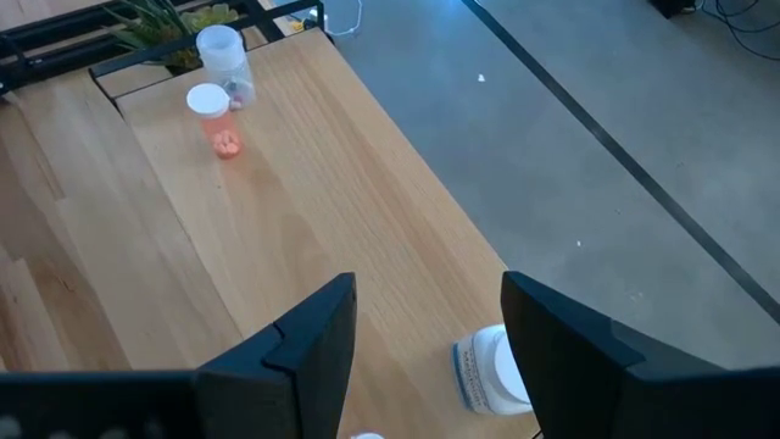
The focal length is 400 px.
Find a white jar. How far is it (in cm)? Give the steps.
Position in the image: (495, 368)
Edges: (471, 333), (499, 414)
Size in pixels = √((499 - 471)² + (414 - 333)²) = 86 px
Actual size ≈ 4.7 cm
Depth = focal length · actual size / size in pixels = 400 · 4.7 / 86 = 21.9 cm
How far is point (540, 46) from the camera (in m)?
1.919
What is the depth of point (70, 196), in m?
0.437
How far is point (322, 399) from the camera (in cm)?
7.3
